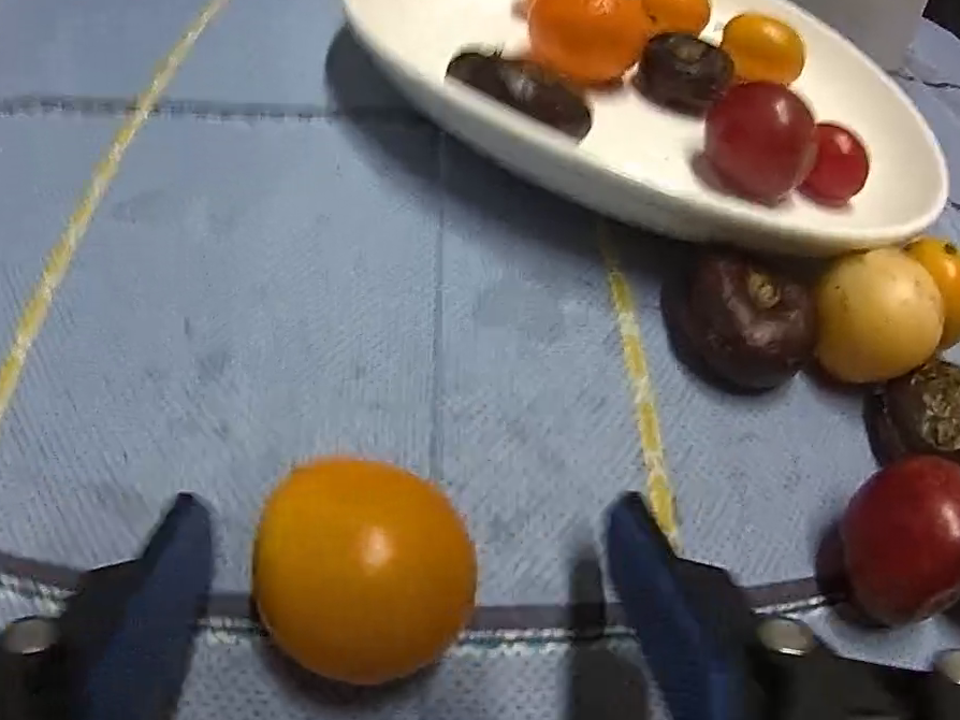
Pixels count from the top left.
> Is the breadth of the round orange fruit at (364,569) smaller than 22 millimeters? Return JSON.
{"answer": false}
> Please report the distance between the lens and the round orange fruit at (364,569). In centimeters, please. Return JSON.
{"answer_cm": 9.3}
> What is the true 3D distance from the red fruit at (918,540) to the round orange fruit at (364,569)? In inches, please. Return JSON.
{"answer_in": 4.4}
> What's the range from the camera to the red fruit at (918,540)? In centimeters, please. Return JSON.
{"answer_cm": 10.0}
